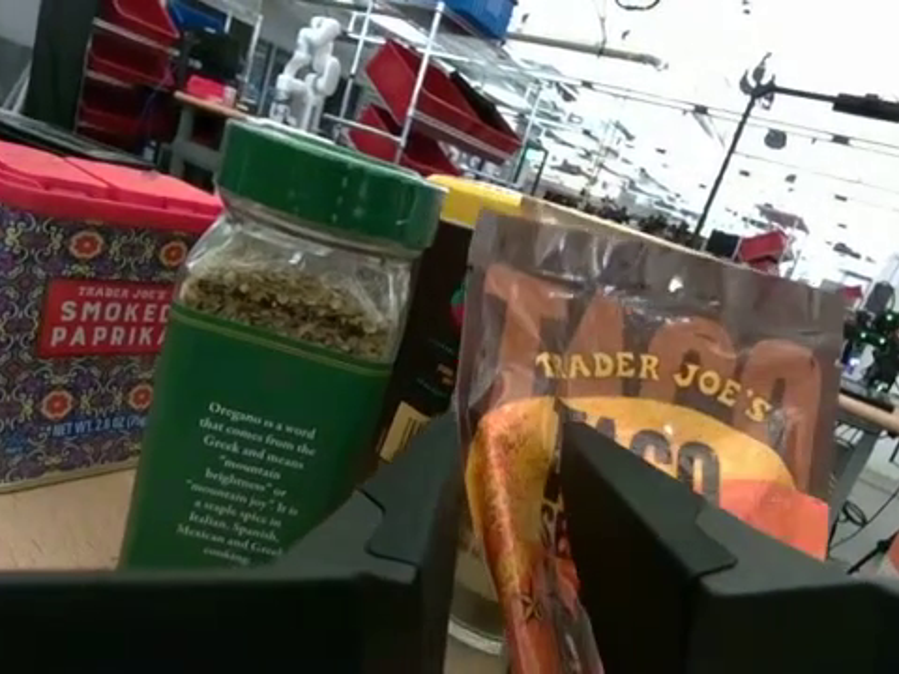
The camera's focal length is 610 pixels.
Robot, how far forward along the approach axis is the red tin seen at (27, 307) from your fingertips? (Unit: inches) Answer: 1.6 inches
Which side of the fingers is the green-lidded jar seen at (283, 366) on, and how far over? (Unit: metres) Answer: Left by 0.042 metres
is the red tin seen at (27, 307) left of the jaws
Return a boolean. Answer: True
